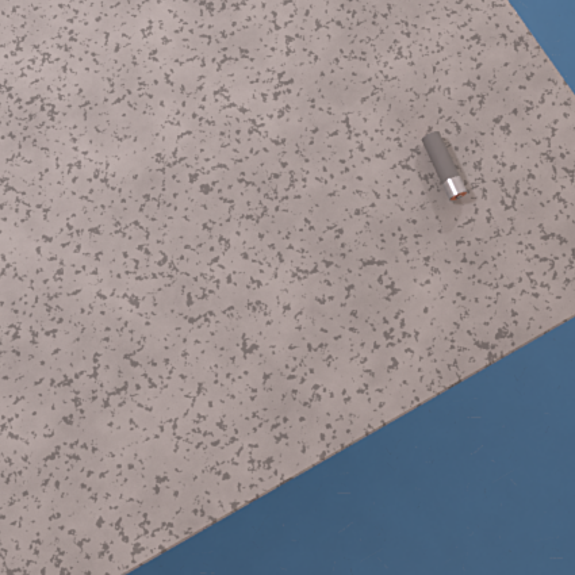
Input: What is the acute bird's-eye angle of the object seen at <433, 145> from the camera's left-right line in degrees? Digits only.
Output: 69
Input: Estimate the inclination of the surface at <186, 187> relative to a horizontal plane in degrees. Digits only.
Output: 0
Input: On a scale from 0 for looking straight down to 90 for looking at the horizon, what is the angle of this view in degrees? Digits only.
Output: 13
